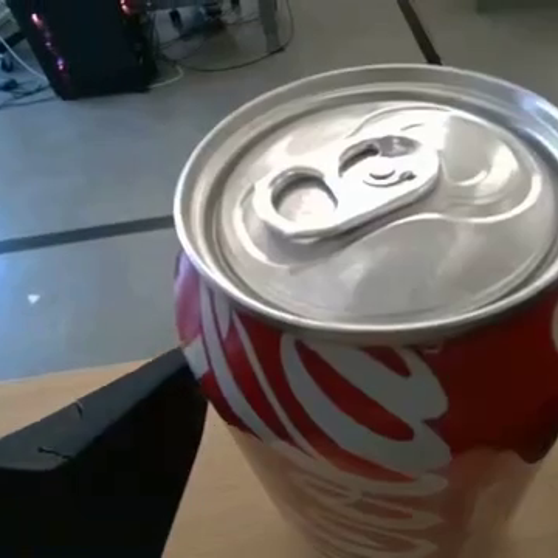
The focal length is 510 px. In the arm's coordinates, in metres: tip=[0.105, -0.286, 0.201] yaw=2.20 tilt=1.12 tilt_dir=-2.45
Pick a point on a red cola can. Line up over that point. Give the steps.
Red cola can: at (385, 312)
Spot straight below the gripper: (395, 366)
Error right in the picture ≈ 0.000 m
Error up in the picture ≈ -0.016 m (measured parallel to the ground, though from here the point appears above the landing spot)
Picture right, in the arm's axes = (cos(yaw), sin(yaw)) = (cos(2.20), sin(2.20)) = (-0.589, 0.808)
Picture up, in the arm's axes = (-sin(yaw), cos(yaw)) = (-0.808, -0.589)
Move = error right × picture right + error up × picture up = 0.000 × (-0.589, 0.808) + (-0.016) × (-0.808, -0.589) = (0.013, 0.009) m
New position = tip + move = (0.105, -0.286) + (0.013, 0.009) = (0.118, -0.277) m
Length of the move = √(0.013² + 0.009²) = 0.016 m
Lined up before the move (within 0.02 m)? 0.016 < 0.02, so yes
